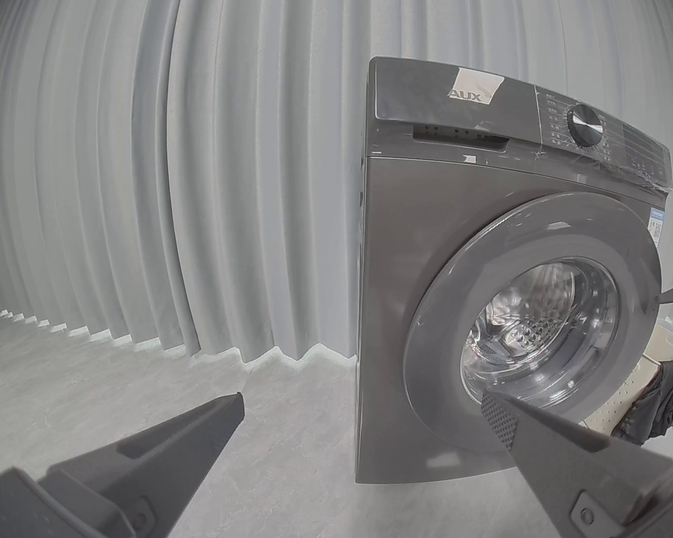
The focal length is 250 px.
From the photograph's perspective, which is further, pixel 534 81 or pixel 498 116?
pixel 534 81

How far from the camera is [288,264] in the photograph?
2.823 ft

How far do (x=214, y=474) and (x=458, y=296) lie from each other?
29.24 inches

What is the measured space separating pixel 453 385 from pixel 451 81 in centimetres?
42.4

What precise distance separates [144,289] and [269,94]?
922mm

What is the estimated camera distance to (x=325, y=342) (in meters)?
0.99

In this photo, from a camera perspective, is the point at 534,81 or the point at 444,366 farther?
the point at 534,81

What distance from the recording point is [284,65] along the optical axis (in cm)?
64.5

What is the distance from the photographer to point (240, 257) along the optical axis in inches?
34.49

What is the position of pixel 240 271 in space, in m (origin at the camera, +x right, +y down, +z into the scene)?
(-0.344, 0.010, 0.889)

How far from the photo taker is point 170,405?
0.74 metres

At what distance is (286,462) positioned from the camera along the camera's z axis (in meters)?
0.59

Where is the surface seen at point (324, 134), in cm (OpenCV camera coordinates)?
(-4.2, -42.4, 74.4)

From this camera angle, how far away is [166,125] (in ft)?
2.28

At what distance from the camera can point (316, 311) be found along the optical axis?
3.130ft

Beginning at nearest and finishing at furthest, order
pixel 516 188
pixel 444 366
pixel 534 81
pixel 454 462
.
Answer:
pixel 516 188
pixel 444 366
pixel 454 462
pixel 534 81

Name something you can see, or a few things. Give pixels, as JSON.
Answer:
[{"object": "clothes", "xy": [665, 393]}]

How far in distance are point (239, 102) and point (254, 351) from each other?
91.8 cm
